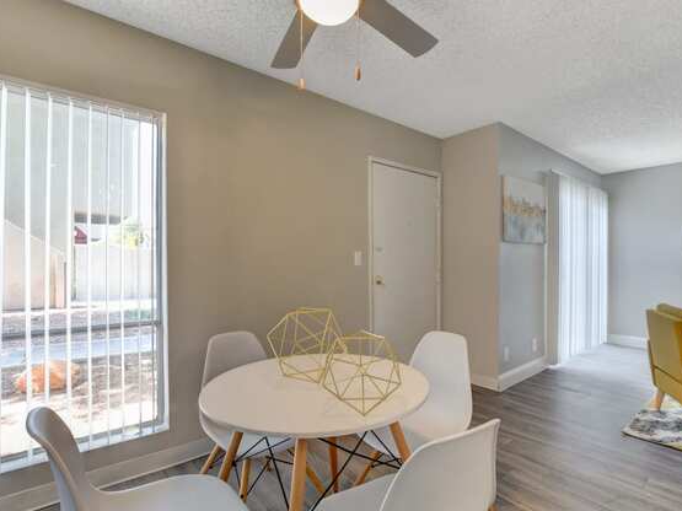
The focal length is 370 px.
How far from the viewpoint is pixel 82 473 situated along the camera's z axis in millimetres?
1100

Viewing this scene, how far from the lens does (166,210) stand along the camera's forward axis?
2.10 meters

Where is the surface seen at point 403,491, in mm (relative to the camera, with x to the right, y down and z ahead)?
(137, 513, 789)

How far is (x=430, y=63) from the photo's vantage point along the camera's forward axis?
91.0 inches

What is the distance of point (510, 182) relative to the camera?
11.2 ft

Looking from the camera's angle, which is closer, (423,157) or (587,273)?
(423,157)

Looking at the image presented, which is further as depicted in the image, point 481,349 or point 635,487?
point 481,349

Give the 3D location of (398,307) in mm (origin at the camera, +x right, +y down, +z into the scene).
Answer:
(536, 478, 3340)

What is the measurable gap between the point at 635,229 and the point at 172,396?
5995mm

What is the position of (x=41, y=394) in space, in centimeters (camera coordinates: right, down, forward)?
(-141, 65, 177)

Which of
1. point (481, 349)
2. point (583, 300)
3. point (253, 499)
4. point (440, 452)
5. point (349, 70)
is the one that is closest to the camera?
point (440, 452)

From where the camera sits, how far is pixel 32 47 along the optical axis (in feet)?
5.81

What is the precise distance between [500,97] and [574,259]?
258cm

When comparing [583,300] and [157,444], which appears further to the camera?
[583,300]

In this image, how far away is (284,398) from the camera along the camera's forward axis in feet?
4.40

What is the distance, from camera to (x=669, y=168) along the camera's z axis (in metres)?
4.74

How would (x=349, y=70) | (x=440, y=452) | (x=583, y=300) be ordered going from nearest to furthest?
(x=440, y=452)
(x=349, y=70)
(x=583, y=300)

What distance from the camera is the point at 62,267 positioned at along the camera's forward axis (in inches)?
71.6

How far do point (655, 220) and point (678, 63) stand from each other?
3.45 metres

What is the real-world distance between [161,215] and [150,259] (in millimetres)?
257

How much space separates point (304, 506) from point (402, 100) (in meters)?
2.76

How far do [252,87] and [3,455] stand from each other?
7.68 ft

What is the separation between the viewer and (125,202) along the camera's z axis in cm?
200
